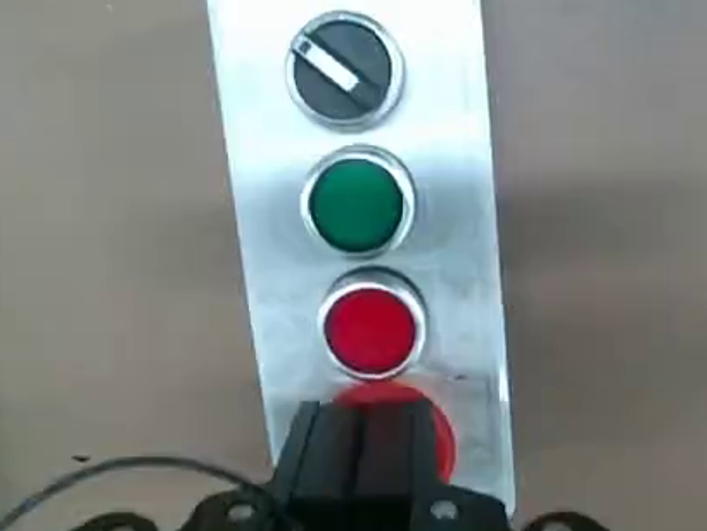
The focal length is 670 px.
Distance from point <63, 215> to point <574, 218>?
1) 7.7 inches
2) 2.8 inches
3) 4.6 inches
1

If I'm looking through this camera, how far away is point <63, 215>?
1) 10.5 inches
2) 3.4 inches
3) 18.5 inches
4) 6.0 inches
1

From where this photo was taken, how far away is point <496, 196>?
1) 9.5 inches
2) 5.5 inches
1

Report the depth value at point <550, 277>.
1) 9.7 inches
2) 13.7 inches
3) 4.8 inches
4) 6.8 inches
1

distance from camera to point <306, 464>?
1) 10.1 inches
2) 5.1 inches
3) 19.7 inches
2

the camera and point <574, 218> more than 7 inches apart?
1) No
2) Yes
2

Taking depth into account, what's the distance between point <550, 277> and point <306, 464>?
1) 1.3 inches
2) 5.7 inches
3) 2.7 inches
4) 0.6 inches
2

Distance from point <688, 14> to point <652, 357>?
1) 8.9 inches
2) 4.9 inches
2

